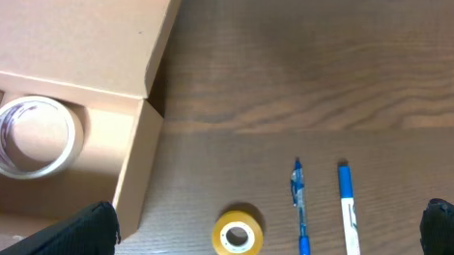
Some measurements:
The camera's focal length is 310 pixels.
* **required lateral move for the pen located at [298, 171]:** Right
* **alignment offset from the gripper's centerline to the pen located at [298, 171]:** Right by 0.038 metres, then down by 0.158 metres
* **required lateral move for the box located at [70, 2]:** Left
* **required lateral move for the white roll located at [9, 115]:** Left
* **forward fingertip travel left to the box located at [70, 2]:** 0.264 metres
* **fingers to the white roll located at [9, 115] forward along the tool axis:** 0.235 metres
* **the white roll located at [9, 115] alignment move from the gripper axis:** Left by 0.285 metres, then down by 0.076 metres
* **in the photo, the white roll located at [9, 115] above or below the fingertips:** Above
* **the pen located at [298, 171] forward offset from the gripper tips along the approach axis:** 0.249 metres
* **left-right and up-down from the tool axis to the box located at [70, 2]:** Left by 0.203 metres, then up by 0.039 metres
